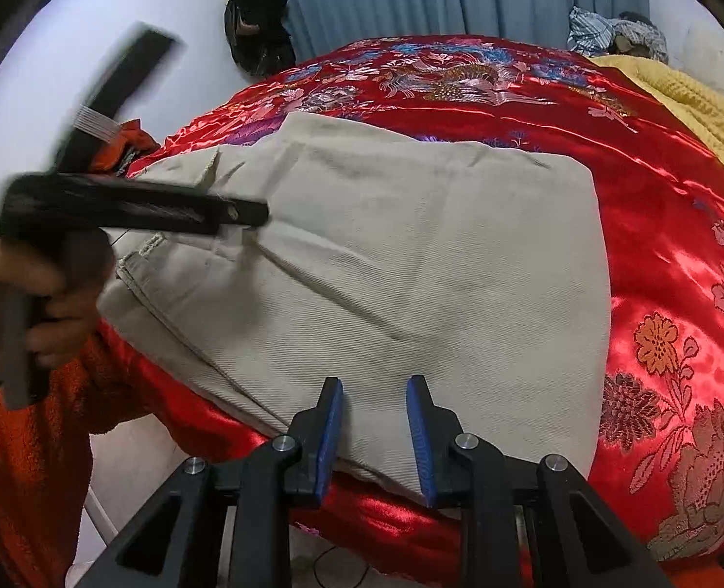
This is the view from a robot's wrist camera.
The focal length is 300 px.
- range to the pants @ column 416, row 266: 13 centimeters
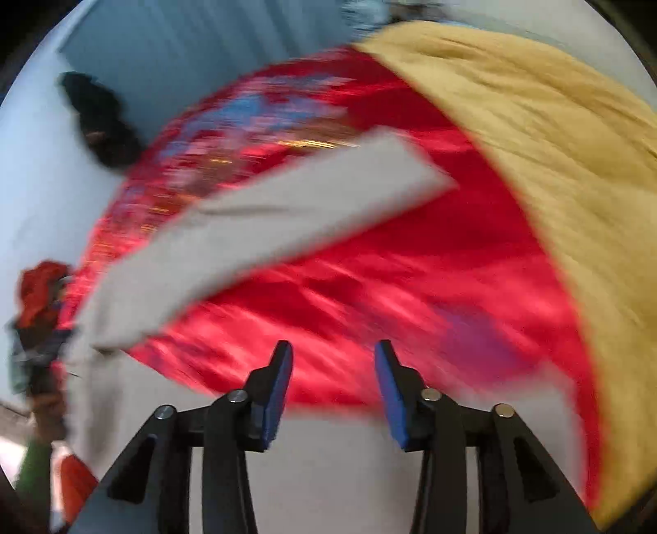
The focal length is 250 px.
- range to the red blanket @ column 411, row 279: 19 centimeters
